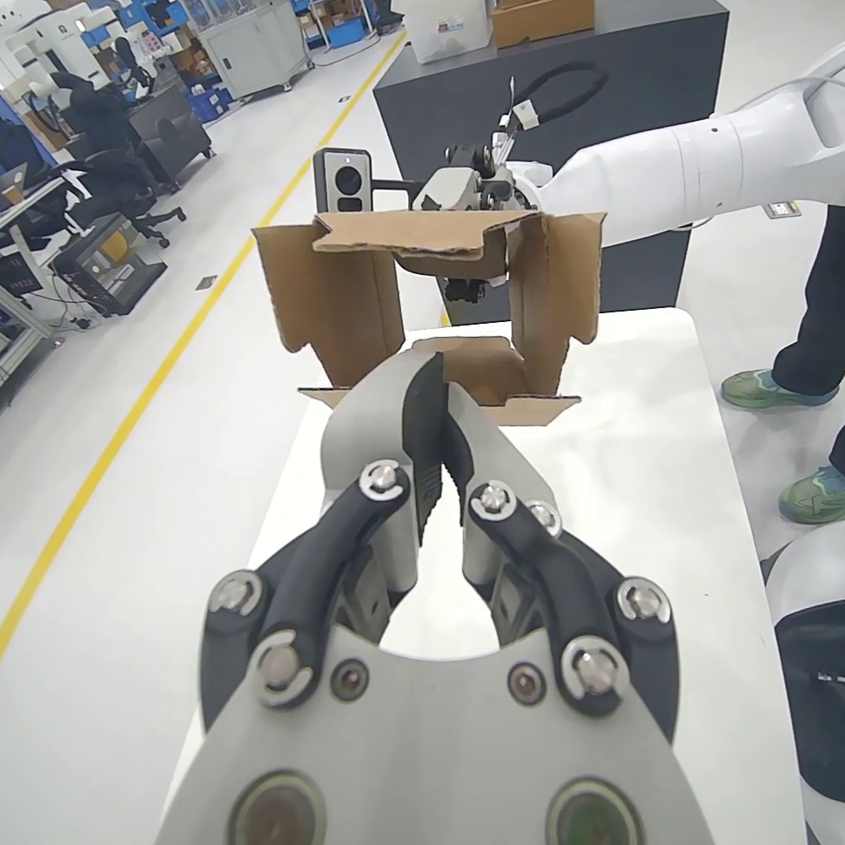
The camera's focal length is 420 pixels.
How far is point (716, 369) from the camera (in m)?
1.288
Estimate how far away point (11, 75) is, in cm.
482.9
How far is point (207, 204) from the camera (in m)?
3.250
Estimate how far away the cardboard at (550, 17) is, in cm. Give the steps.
Real size ≈ 20.6 cm
Endpoints: (493, 29), (594, 9)
Size in pixels = √((594 − 493)² + (29 − 9)²) = 103 px
Distance = focal length × real size ÷ size in pixels = 420 × 20.6 ÷ 103 = 84.0 cm
